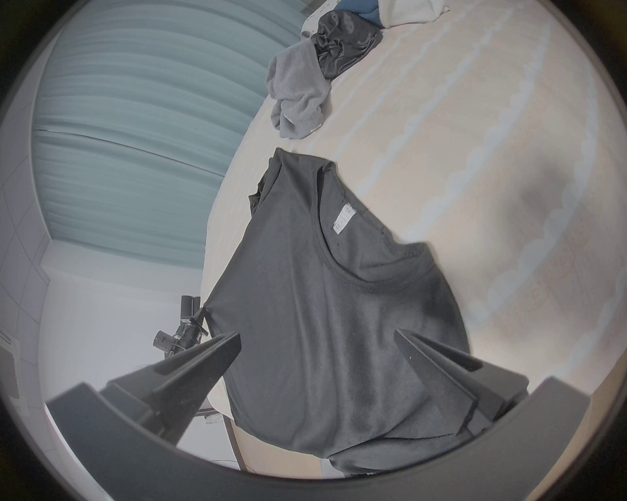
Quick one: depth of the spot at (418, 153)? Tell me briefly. In camera coordinates, the spot at (418, 153) has a depth of 5.1 in.
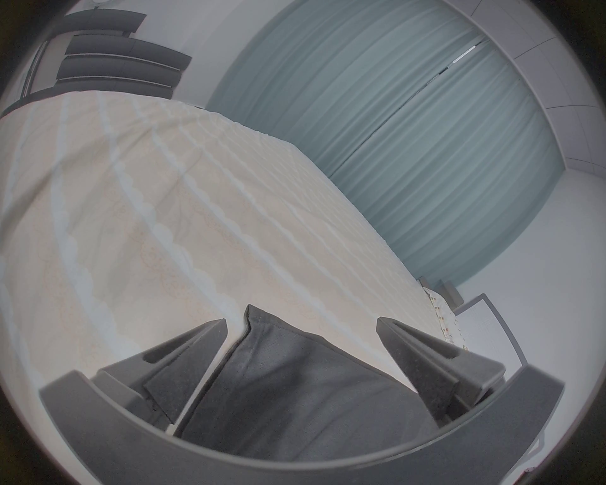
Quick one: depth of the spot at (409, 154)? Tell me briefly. In camera coordinates, the spot at (409, 154) has a depth of 41.0 in.
